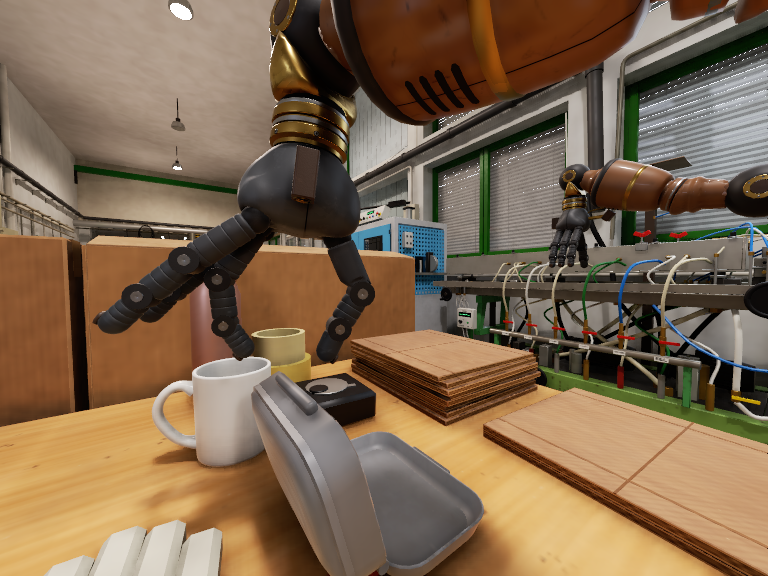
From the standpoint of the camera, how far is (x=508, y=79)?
14.6 centimetres

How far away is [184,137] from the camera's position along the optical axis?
9.43 meters

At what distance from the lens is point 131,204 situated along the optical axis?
11978mm

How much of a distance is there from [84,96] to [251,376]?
11.21 m

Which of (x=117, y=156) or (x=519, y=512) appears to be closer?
(x=519, y=512)

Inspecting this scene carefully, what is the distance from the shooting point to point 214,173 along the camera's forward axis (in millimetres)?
12710

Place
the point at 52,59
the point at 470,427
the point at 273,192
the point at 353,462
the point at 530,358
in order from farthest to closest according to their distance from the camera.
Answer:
the point at 52,59 > the point at 530,358 > the point at 470,427 > the point at 273,192 > the point at 353,462

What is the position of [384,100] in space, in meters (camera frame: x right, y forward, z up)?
(0.000, 0.175, 0.113)

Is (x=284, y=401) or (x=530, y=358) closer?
(x=284, y=401)

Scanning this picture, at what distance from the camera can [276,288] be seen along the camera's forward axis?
63.6 cm

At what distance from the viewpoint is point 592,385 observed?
194.8cm

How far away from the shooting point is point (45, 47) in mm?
5718

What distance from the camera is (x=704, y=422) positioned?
60.52 inches

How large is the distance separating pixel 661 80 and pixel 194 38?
23.982 feet

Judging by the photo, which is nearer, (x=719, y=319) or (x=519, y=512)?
(x=519, y=512)

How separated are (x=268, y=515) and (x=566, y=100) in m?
3.94

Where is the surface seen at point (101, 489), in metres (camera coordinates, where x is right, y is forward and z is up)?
(-0.264, 0.273, -0.188)

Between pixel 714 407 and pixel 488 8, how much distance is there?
242.2 cm

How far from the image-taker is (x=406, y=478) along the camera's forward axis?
0.916 feet

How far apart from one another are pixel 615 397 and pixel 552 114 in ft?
9.70

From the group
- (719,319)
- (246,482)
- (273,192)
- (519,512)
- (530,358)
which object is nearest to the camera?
(273,192)

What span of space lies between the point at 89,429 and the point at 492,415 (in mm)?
539

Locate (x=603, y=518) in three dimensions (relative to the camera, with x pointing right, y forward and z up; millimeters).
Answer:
(178, 237, -187)
